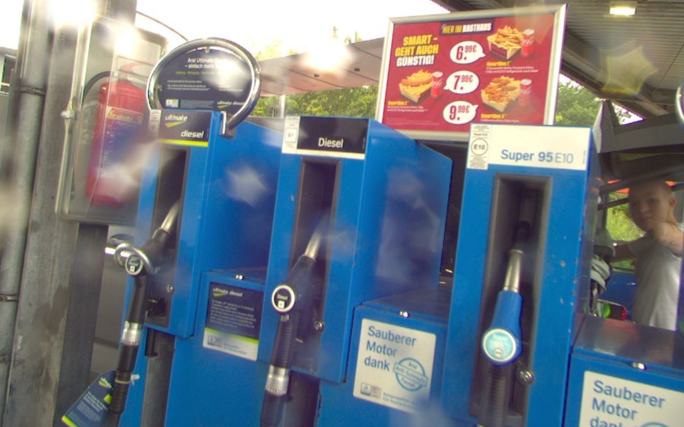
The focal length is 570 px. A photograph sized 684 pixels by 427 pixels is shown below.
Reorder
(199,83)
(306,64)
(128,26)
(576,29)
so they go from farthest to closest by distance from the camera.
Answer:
(306,64) > (128,26) > (199,83) > (576,29)

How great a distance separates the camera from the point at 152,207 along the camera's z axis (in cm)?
190

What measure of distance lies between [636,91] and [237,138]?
47.9ft

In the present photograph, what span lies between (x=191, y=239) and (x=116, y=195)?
118cm

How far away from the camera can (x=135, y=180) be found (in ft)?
6.06

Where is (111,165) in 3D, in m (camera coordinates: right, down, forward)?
(-0.71, -0.14, 1.70)

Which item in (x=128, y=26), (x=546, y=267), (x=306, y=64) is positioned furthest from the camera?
(x=306, y=64)

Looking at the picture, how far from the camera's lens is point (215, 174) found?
1439 millimetres

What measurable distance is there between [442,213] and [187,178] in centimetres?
72

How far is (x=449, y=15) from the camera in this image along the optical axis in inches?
55.5

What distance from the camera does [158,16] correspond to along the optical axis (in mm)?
1825

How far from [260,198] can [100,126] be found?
570mm

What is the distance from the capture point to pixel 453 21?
4.26ft

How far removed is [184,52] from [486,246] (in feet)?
4.42

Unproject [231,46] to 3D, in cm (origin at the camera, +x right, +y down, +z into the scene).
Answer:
(-28, -40, 138)

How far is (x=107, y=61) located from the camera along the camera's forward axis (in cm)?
182

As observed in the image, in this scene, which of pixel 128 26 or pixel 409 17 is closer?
pixel 409 17

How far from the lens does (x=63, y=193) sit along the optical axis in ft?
6.08

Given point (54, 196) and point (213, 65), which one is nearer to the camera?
point (213, 65)

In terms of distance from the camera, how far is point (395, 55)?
1381 millimetres

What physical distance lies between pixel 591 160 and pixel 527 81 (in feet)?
0.92

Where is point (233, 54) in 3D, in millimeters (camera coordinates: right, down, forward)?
(-258, -363, 1321)

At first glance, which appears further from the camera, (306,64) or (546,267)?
(306,64)
